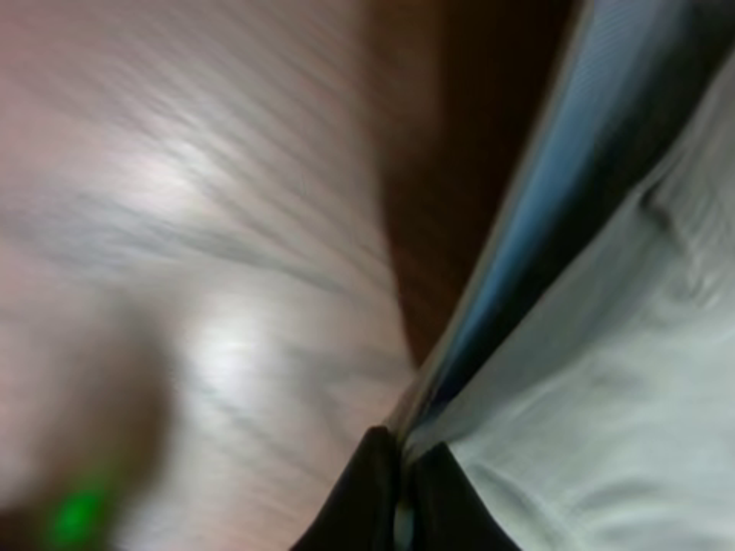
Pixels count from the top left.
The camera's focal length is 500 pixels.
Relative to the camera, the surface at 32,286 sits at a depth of 0.16 m.
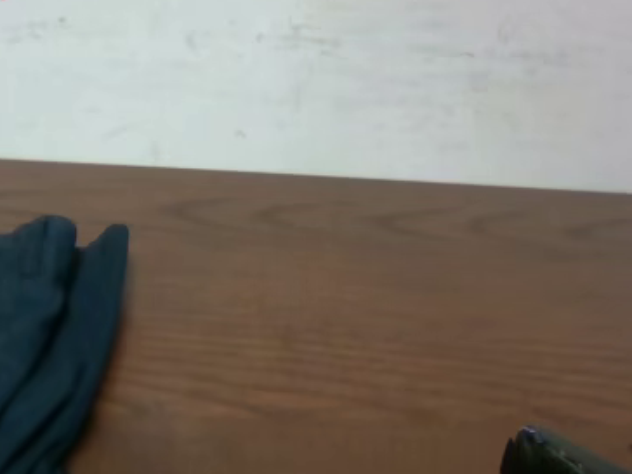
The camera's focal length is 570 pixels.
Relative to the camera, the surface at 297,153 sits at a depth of 0.60 m.
